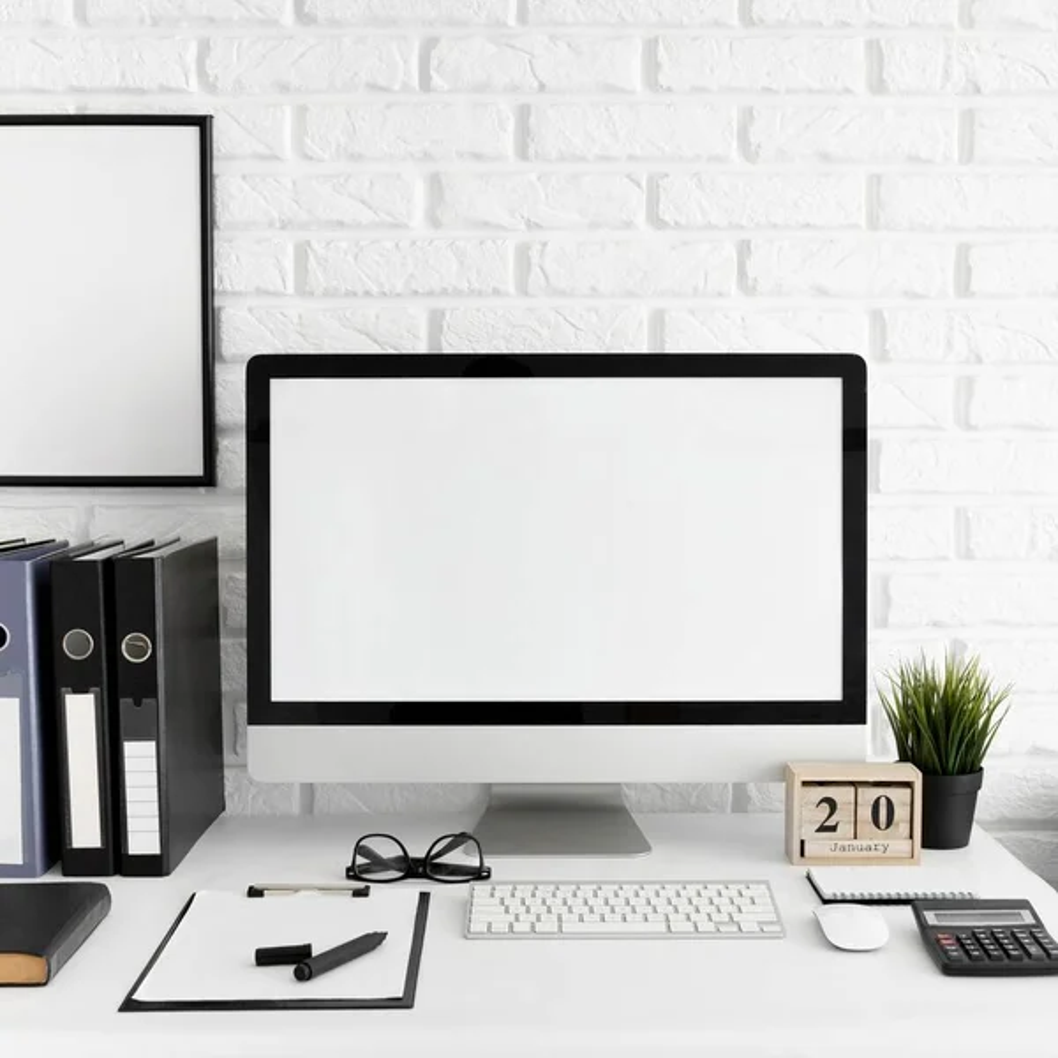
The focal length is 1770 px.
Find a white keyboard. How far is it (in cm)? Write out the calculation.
Position in the image: (623, 910)
Opposite edges: (468, 910), (774, 910)
Apparent size = 774 - 468 = 306 px
Real size ≈ 27.2 cm
Distance from the camera = focal length · real size / apparent size = 1770 · 27.2 / 306 = 157.3 cm
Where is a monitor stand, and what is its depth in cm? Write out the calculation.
Position in the image: (559, 822)
Opposite edges: (480, 820), (637, 826)
Apparent size = √((637 - 480)² + (826 - 820)²) = 157 px
Real size ≈ 16.2 cm
Distance from the camera = focal length · real size / apparent size = 1770 · 16.2 / 157 = 182.6 cm
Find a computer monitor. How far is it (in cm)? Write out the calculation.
Position in the image: (554, 577)
Opposite edges: (253, 582), (861, 566)
Apparent size = √((861 - 253)² + (582 - 566)²) = 608 px
Real size ≈ 60.2 cm
Distance from the camera = focal length · real size / apparent size = 1770 · 60.2 / 608 = 175.3 cm
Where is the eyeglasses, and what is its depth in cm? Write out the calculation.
Position in the image: (427, 866)
Opposite edges: (353, 859), (491, 868)
Apparent size = √((491 - 353)² + (868 - 859)²) = 138 px
Real size ≈ 13.4 cm
Distance from the camera = focal length · real size / apparent size = 1770 · 13.4 / 138 = 171.9 cm
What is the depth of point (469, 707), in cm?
174.5
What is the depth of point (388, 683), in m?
1.746
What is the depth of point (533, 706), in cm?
174.9
